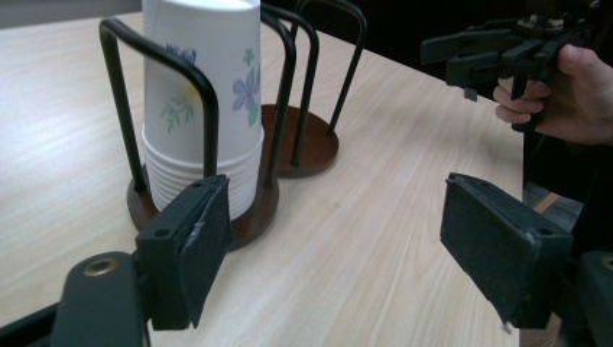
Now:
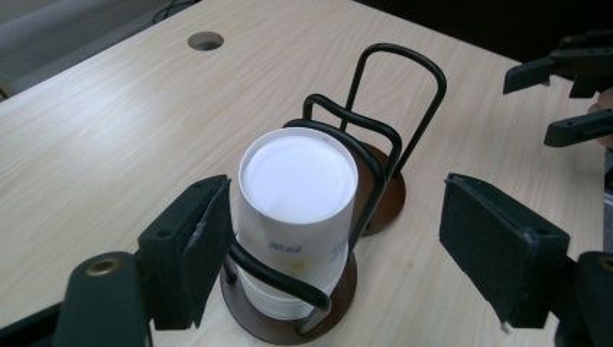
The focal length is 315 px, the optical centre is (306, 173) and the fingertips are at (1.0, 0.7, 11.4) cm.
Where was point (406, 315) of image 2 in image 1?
[327, 244]
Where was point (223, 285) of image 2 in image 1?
[130, 195]
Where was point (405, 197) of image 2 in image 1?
[338, 153]
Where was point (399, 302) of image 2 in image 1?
[321, 233]
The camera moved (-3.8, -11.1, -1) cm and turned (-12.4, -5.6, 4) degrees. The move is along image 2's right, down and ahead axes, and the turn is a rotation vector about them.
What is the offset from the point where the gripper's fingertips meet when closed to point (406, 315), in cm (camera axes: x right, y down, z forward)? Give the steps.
Same point in image 1: (327, 244)
Lens distortion: small
Without the rotation = (327, 244) rotated by (12.4, 5.6, -4) degrees = (360, 172)
Parallax in y = 172 - 315 = -143 px
Pixels from centre = 172 - 173 = -1 px
Depth = (focal length × move down - pixels from centre × move ahead) / parallax = (315 × (-11.1) - (-1) × (-1)) / (-143) = (-3496.5 - 1) / (-143) = -3497.5 / (-143) = 24.5 cm
Right of the camera ≈ 7.9 cm
Down from the camera ≈ 11.2 cm
From the fingertips = (right, down, depth) - fingertips = (7.9, 11.2, 24.5) - (1.0, 0.7, 11.4) = (6.9, 10.5, 13.1) cm
Would closing now pinch that exact spot? no
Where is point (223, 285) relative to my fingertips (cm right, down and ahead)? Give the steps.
Same point in image 1: (130, 195)
Lens distortion: small
Without the rotation = (130, 195) rotated by (12.4, 5.6, -4) degrees = (167, 138)
Parallax in y = 138 - 285 = -147 px
Pixels from centre = 138 - 173 = -35 px
Depth = (focal length × move down - pixels from centre × move ahead) / parallax = (315 × (-11.1) - (-35) × (-1)) / (-147) = (-3496.5 - 35) / (-147) = -3531.5 / (-147) = 24.0 cm
Right of the camera = (x - centre x) × depth / focal length = (223 - 306) × 24.0 / 315 = -6.3 cm
Down from the camera = (y - centre y) × depth / focal length = (285 - 173) × 24.0 / 315 = 8.5 cm
From the fingertips = (right, down, depth) - fingertips = (-6.3, 8.5, 24.0) - (1.0, 0.7, 11.4) = (-7.3, 7.8, 12.6) cm
Would closing now pinch that exact spot? no
